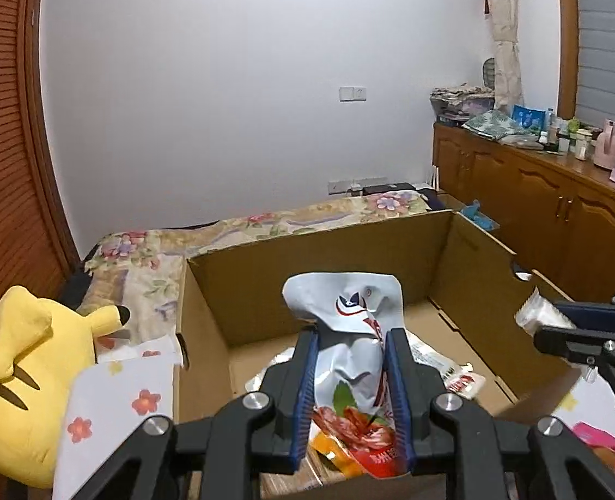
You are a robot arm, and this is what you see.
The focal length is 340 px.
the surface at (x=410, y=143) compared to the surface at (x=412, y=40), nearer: The surface at (x=412, y=40)
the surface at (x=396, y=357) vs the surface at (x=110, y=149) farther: The surface at (x=110, y=149)
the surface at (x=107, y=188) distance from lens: 1.8 meters
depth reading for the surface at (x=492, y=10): 1.4 meters
